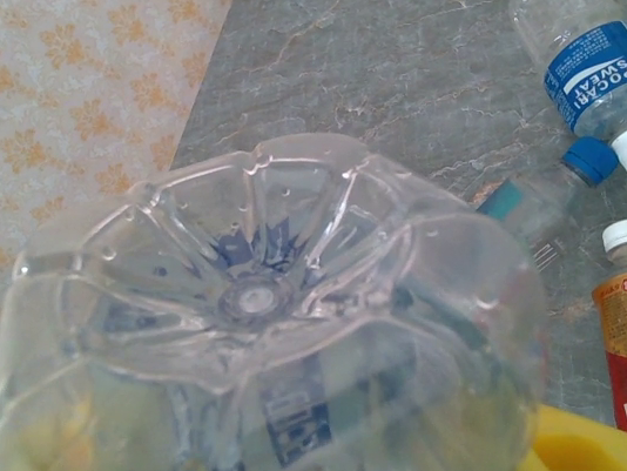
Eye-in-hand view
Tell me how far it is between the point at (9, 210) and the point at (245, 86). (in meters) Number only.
0.341
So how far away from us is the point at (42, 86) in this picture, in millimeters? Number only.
584
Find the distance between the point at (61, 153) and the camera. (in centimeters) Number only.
61.9
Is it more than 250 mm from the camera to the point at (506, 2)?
yes
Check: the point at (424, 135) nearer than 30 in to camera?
yes
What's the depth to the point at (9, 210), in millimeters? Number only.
591
